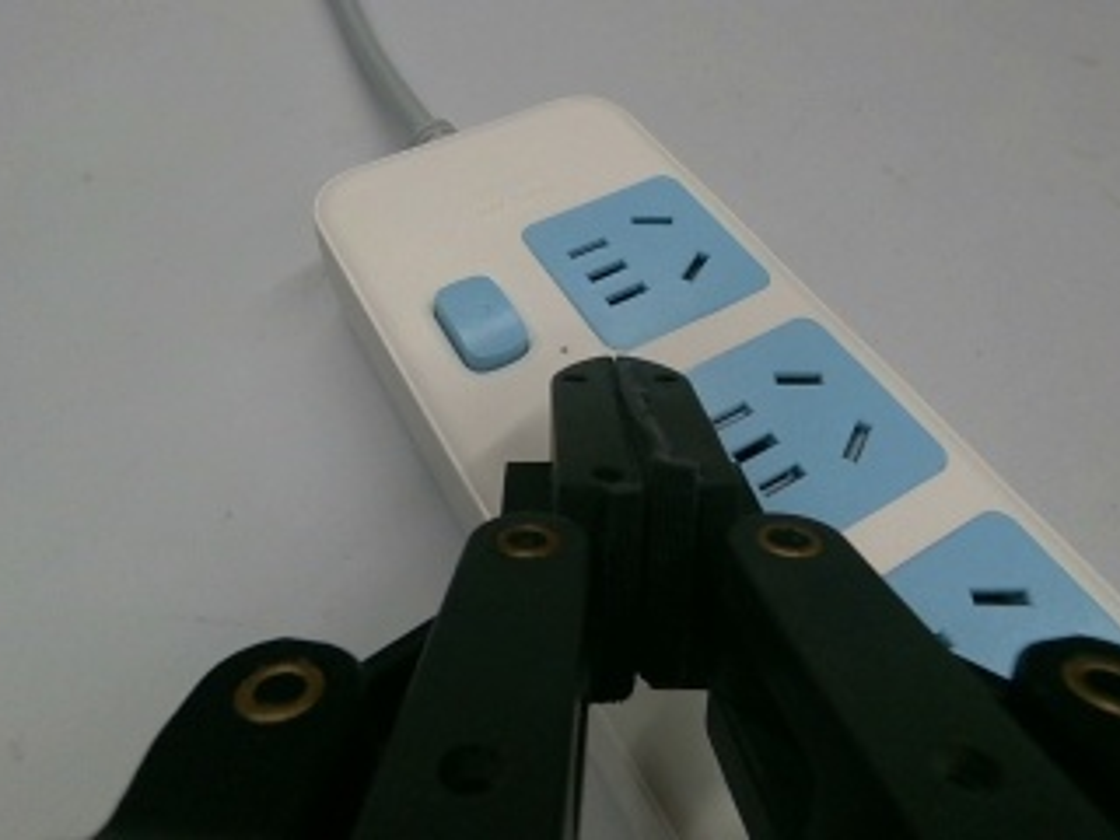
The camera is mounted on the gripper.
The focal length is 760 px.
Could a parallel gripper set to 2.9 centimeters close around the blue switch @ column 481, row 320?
Yes.

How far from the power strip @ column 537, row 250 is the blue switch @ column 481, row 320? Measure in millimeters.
21 millimeters.

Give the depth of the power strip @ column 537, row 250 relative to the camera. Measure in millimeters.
138 millimeters.

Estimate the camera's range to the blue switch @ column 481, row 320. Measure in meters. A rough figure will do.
0.13 meters.

